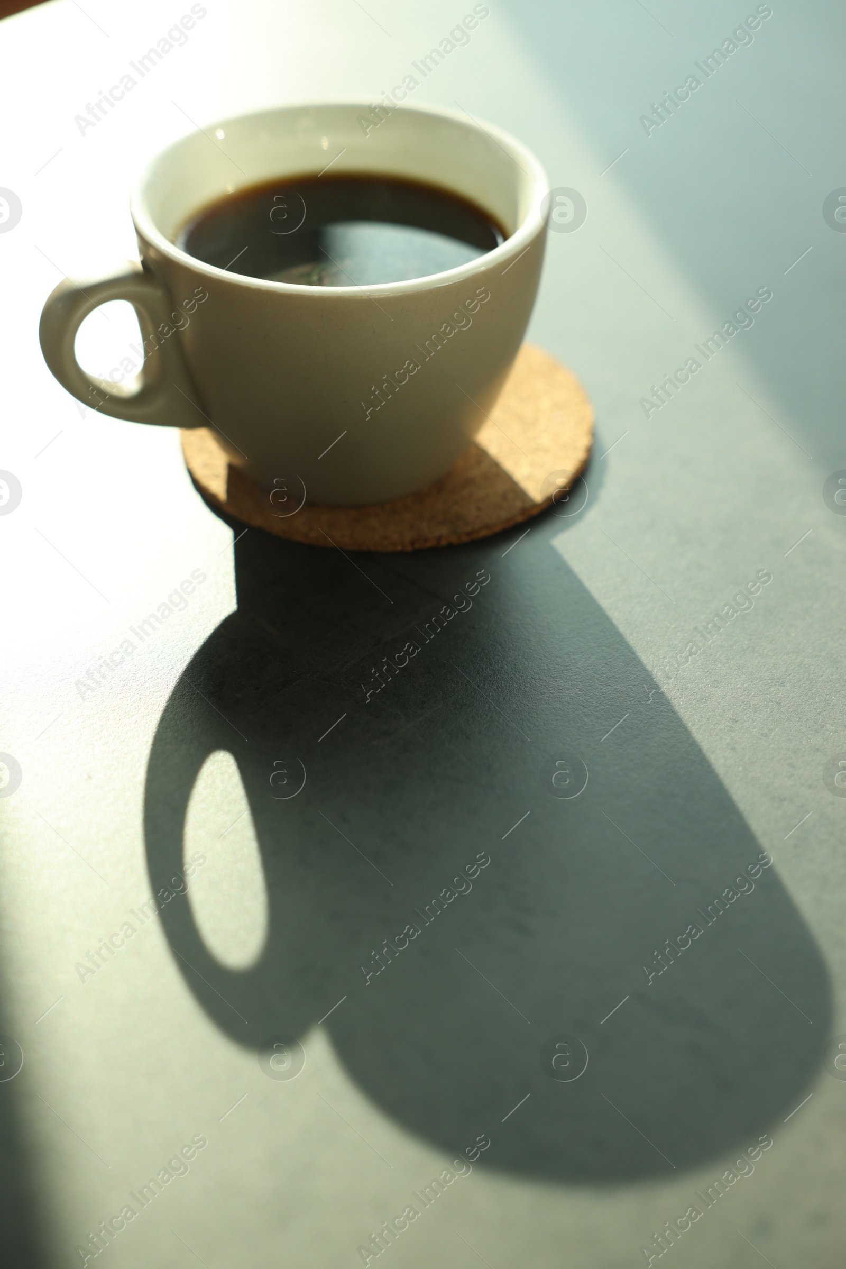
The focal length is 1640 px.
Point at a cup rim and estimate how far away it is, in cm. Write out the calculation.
Pixel: (380, 287)
Opposite edges: (134, 222), (541, 203)
Apparent span = √((541 − 134)² + (222 − 203)²) = 407 px
True span ≈ 8.8 cm
Depth = focal length × true span / apparent span = 1640 × 8.8 / 407 = 35.5 cm
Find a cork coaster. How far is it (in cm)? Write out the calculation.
Pixel: (456, 500)
Opposite edges: (212, 508), (592, 431)
Apparent span = √((592 − 212)² + (508 − 431)²) = 388 px
True span ≈ 9.4 cm
Depth = focal length × true span / apparent span = 1640 × 9.4 / 388 = 39.7 cm
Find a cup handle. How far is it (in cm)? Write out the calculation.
Pixel: (157, 349)
Opposite edges: (64, 281), (189, 427)
Apparent span = √((189 − 64)² + (427 − 281)²) = 192 px
True span ≈ 4.3 cm
Depth = focal length × true span / apparent span = 1640 × 4.3 / 192 = 36.7 cm
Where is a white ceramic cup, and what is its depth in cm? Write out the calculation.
Pixel: (307, 340)
Opposite edges: (48, 363), (539, 260)
Apparent span = √((539 − 48)² + (363 − 260)²) = 502 px
True span ≈ 11.2 cm
Depth = focal length × true span / apparent span = 1640 × 11.2 / 502 = 36.6 cm
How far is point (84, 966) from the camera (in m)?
0.317
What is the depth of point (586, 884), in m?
0.325
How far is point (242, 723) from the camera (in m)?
0.349
